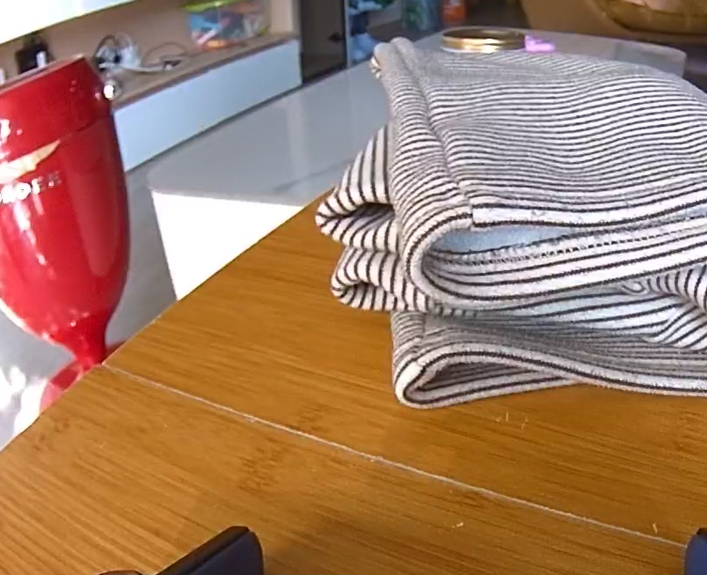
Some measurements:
Q1. Ranking point (462,435) and point (180,103) by distance from the camera, which comes out farther?
A1. point (180,103)

Q2. Tell me the distance from the viewpoint to point (666,379). Answer in m.
A2. 0.184

Q3. Need depth of point (525,434) from the camera. Answer in m.
A3. 0.184

Q4. how far away is point (118,356) from the camera in this shot
Answer in m.
A4. 0.243

